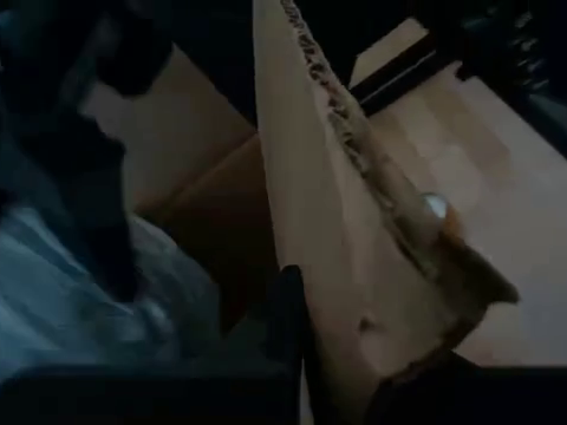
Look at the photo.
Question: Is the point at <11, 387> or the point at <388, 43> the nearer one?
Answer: The point at <11, 387>.

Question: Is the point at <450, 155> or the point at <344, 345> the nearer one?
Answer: The point at <344, 345>.

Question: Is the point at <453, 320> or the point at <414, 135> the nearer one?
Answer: The point at <453, 320>.

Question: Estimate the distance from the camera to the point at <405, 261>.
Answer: I'd say 5.8 centimetres.

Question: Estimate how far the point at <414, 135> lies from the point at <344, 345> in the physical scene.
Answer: That's roughly 55.6 centimetres.

